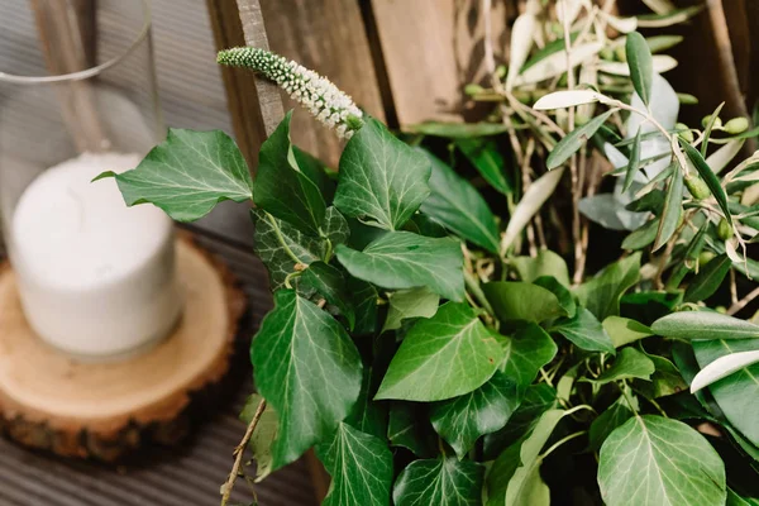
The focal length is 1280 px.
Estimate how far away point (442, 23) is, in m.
0.864
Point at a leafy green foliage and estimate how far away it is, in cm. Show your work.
Position in the image: (187, 175)
Edge pixels: (95, 178), (247, 166)
Apparent span = sqrt((247 - 95)^2 + (178 - 166)^2) = 152 px
Physical span: about 7.4 cm
Distance from the camera = focal length * physical span / apparent span = 1280 * 7.4 / 152 = 62.3 cm
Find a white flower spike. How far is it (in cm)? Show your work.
Position in the image: (300, 87)
Edge pixels: (220, 51), (362, 124)
Apparent span = sqrt((362 - 220)^2 + (124 - 51)^2) = 160 px
Physical span: about 7.9 cm
Distance from the camera = focal length * physical span / apparent span = 1280 * 7.9 / 160 = 63.2 cm
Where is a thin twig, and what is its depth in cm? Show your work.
Position in the image: (240, 454)
Edge pixels: (222, 505), (263, 399)
Apparent span = sqrt((263 - 222)^2 + (505 - 399)^2) = 114 px
Physical span: about 5.6 cm
Distance from the camera = focal length * physical span / apparent span = 1280 * 5.6 / 114 = 62.9 cm
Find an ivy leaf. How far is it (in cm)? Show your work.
Position in the image: (304, 373)
Edge pixels: (292, 290), (308, 448)
Apparent span = sqrt((308 - 292)^2 + (448 - 290)^2) = 159 px
Physical span: about 7.2 cm
Distance from the camera = focal length * physical span / apparent span = 1280 * 7.2 / 159 = 58.0 cm
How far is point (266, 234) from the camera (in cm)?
65.0
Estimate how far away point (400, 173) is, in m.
0.635
